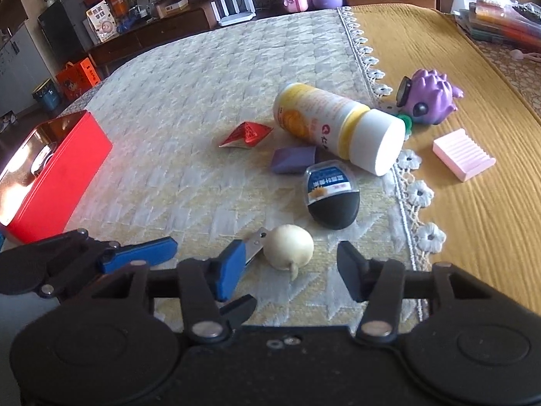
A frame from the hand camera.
Operator: Any idea how wide the yellow-and-white bottle is?
Robot: About 42 mm.
Operator: What distance is there between the pink ridged tray near (463, 154) and the purple spiky toy near (431, 101)?
Robot: roughly 51 mm
Operator: Out of the red packet and the yellow-and-white bottle, which one is the farther away?
Robot: The more distant is the red packet.
Operator: Tell me the distance from the camera to the red tin box.
Robot: I'd say 229 mm.
Operator: What's the depth to the purple block?
Robot: About 223 mm from the camera.
Operator: distance camera the purple spiky toy
Robot: Maybe 212 mm.
Operator: Quick one: depth of the pink ridged tray?
Robot: The camera is 207 mm from the pink ridged tray.
